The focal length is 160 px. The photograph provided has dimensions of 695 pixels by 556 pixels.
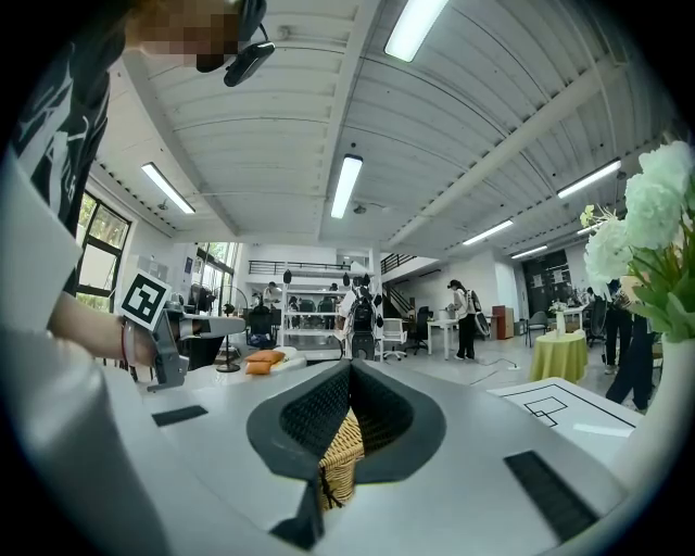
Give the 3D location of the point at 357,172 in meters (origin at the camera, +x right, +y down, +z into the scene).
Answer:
(0.083, -1.204, 1.650)

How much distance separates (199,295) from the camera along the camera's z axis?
4.134 metres

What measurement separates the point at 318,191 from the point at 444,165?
187.5 cm

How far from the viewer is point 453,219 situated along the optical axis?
314.4cm

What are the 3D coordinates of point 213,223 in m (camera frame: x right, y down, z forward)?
(-3.252, -1.327, 3.106)

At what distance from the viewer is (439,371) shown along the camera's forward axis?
2.352m

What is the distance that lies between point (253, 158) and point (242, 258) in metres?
5.719

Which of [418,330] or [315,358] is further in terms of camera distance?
[418,330]

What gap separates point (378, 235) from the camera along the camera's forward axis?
408.2 cm

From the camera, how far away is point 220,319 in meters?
0.214

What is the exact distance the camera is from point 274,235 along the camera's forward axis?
377.1cm

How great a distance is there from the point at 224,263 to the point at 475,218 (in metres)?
9.106

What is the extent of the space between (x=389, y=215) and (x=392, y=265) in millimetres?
3117

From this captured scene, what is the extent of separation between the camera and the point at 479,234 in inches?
115.33

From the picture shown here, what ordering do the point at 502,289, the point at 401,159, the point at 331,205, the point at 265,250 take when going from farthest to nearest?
1. the point at 265,250
2. the point at 502,289
3. the point at 331,205
4. the point at 401,159

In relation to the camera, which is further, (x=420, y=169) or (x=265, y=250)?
(x=265, y=250)

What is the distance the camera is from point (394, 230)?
3814mm
